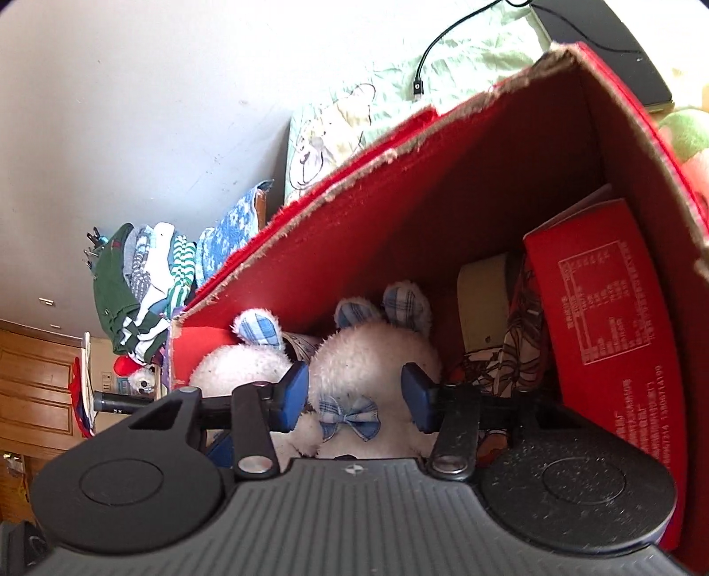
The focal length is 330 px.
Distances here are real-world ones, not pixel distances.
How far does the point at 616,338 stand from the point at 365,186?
102 millimetres

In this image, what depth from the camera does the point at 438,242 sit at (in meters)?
0.162

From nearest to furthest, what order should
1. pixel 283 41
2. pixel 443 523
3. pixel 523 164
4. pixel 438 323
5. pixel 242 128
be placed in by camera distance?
1. pixel 443 523
2. pixel 523 164
3. pixel 438 323
4. pixel 283 41
5. pixel 242 128

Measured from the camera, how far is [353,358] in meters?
0.175

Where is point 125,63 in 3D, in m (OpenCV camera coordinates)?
(-0.336, -0.328, 0.309)

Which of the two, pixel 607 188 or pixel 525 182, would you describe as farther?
pixel 525 182

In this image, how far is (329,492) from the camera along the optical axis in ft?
0.165

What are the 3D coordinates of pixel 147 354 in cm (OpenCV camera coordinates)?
(-43.5, 13.7, 58.8)

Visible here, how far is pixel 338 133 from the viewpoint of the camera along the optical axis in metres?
0.353

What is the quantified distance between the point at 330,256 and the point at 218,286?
0.237 ft

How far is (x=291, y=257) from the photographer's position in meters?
0.163

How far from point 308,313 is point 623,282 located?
200 mm

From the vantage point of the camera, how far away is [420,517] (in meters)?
0.044

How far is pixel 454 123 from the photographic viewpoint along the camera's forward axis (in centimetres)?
9.0

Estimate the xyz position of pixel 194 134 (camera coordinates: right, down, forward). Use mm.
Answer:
(-279, -267, 481)

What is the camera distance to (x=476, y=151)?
102 mm

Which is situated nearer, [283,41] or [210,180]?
[283,41]

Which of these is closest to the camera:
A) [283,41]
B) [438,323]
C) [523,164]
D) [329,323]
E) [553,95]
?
[553,95]

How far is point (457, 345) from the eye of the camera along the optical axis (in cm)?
18.9

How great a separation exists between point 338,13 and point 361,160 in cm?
36.7

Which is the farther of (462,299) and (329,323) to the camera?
(329,323)

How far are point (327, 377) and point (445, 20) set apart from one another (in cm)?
38.2

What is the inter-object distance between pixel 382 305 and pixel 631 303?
0.166m
